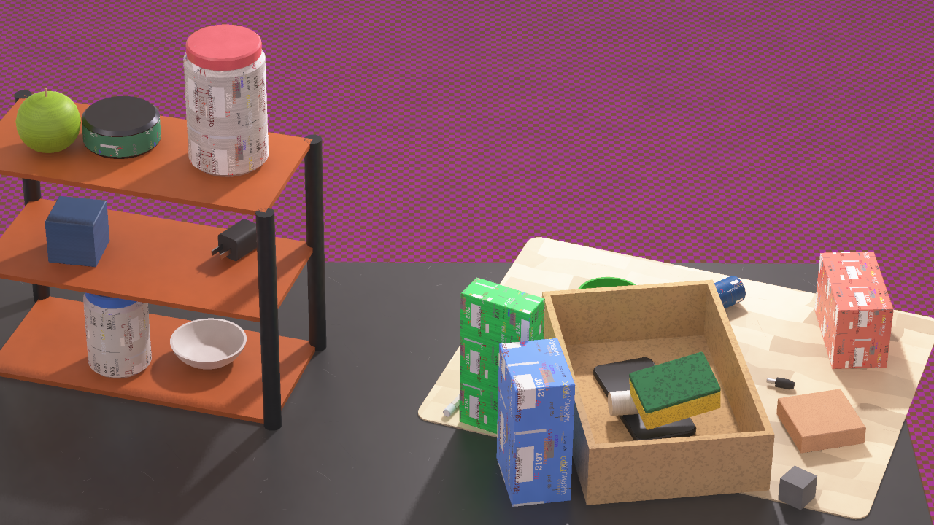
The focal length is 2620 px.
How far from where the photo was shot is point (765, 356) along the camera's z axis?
3.026 m

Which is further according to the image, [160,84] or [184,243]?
[160,84]

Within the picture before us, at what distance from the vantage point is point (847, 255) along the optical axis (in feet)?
10.032

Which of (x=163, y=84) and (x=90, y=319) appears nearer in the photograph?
(x=90, y=319)

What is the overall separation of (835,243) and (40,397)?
2.167 m

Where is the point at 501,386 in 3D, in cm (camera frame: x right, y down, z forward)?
(3.7, 13.2, 278.7)

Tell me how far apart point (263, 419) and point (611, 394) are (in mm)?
387

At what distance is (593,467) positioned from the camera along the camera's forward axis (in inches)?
108.87

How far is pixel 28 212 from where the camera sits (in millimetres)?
3006

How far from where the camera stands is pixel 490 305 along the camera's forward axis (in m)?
2.807

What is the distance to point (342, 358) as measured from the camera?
9.900ft

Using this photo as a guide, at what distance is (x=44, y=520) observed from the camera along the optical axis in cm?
276.3

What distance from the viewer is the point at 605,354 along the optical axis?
3.021 m

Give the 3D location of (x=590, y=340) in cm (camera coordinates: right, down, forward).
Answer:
(14.4, 9.1, 303.8)

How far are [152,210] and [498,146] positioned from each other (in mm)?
689

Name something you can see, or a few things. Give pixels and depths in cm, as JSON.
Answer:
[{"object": "can", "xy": [121, 127], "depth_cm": 283.1}]

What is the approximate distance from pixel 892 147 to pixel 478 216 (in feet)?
2.777

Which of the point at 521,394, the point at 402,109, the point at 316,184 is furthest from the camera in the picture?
the point at 402,109
